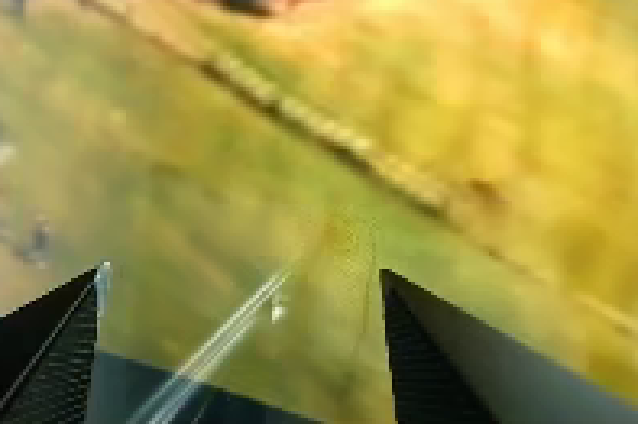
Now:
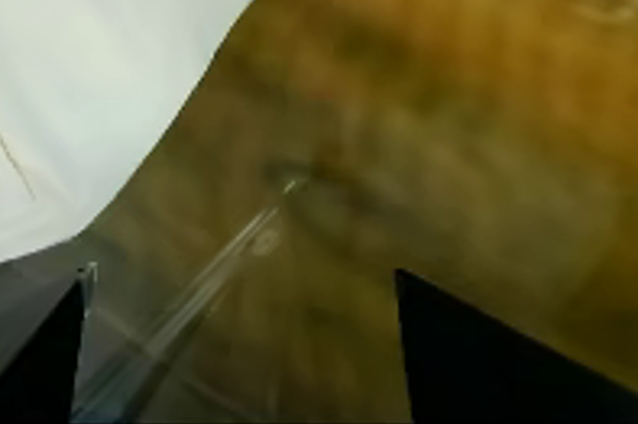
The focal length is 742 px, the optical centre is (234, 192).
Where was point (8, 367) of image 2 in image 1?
on the gripper
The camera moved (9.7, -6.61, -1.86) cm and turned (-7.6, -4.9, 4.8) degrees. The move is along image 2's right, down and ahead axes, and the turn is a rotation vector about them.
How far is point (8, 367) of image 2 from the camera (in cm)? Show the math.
Same point in image 1: it moves with the camera, so can't triangulate
Estimated depth ≈ 14.5 cm
